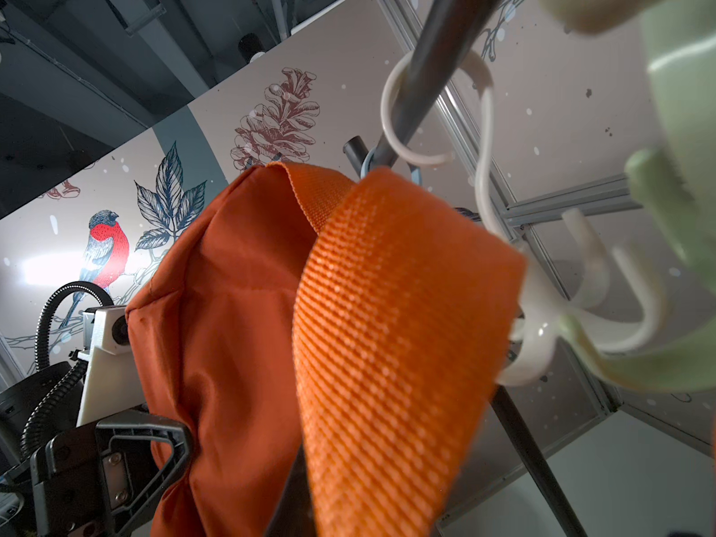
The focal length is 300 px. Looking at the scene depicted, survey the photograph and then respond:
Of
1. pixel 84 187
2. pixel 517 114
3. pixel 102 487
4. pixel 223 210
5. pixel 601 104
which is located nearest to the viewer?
pixel 223 210

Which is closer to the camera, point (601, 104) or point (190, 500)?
point (190, 500)

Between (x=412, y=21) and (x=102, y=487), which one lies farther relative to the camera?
(x=412, y=21)

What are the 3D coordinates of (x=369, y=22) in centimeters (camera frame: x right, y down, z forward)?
(2.1, -47.4, 62.1)

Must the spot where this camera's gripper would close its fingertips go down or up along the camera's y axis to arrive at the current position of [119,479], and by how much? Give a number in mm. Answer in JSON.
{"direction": "down", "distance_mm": 74}

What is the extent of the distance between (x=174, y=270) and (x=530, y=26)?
1.753 ft

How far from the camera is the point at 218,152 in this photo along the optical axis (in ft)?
1.975

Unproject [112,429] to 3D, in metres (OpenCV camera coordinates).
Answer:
(-0.160, 0.098, 0.184)

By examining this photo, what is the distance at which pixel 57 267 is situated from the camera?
1.856 feet

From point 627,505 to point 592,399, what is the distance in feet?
0.774

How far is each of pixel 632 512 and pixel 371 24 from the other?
2.953 feet

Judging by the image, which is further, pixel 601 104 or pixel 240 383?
pixel 601 104

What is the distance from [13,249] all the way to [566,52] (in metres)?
1.001

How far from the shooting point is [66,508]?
6.45 inches

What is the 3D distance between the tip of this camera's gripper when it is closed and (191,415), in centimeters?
11.6

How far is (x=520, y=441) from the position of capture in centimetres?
29.6

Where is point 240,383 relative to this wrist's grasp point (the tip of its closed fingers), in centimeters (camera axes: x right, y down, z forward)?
(-5.8, 0.9, 6.6)

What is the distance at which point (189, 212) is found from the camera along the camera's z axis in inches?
23.62

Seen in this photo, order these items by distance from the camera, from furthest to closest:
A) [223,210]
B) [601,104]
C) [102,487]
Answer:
[601,104], [102,487], [223,210]

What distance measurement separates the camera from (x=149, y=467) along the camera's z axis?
186mm

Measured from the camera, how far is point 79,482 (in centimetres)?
17.1

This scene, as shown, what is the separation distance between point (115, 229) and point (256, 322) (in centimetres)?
62.2

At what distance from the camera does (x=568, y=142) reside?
0.469 metres

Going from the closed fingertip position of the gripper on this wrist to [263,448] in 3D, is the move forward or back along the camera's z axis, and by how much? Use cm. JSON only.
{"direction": "forward", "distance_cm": 6.2}

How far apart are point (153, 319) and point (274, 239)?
0.080m

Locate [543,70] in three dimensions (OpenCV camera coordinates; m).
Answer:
(0.261, -0.263, 0.449)

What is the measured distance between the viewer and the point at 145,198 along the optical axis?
0.587m
